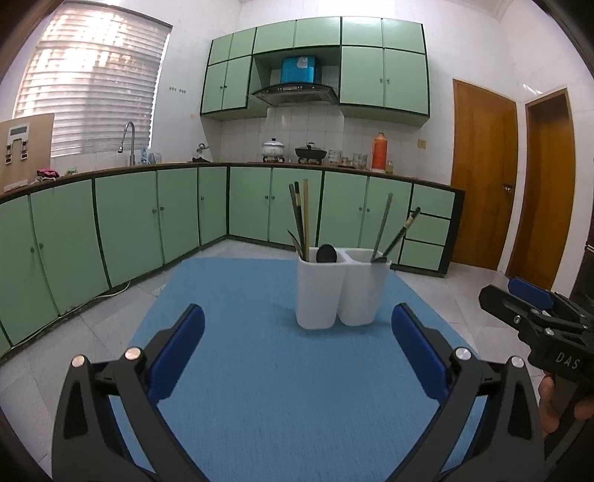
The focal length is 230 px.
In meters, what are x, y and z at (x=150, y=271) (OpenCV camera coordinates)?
(-1.118, 0.211, 1.458)

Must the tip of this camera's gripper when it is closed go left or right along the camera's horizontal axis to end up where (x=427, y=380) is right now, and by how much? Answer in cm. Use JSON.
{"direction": "right", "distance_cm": 5.1}

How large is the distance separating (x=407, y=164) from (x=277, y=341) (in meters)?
2.277

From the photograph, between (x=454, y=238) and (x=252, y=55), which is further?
(x=252, y=55)

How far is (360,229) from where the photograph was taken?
186.2 centimetres

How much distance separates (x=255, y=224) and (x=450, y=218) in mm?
1779

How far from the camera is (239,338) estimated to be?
329 millimetres

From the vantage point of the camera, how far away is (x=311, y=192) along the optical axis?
6.267ft

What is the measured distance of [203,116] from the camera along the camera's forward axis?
2.202m

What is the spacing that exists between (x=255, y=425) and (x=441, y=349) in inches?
8.87

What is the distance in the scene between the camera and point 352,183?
1.773 metres

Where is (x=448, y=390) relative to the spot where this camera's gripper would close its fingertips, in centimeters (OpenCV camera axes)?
(5.1, 1.6, -7.7)

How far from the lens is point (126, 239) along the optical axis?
1158mm

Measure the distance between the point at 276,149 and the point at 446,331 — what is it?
2.134 m

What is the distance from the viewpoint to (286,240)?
2.126 meters

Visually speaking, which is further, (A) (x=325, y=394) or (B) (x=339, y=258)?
(B) (x=339, y=258)

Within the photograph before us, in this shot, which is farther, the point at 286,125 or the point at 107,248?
the point at 286,125

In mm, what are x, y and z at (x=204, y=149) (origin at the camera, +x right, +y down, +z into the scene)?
(-1074, -1076, 2280)

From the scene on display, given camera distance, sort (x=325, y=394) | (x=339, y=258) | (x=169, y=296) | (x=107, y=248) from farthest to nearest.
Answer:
(x=107, y=248) > (x=169, y=296) > (x=339, y=258) > (x=325, y=394)

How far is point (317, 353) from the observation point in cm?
31.2

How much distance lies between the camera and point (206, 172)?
1830mm

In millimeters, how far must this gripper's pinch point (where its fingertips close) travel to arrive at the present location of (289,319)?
278

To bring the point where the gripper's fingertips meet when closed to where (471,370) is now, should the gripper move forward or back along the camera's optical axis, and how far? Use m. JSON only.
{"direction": "back", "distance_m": 0.078}

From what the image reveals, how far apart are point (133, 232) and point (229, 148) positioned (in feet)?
6.025

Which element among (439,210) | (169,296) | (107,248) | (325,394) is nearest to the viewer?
(325,394)

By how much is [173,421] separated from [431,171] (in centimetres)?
253.9

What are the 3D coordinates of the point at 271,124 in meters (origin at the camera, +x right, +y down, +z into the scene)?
(-0.318, -1.391, 2.380)
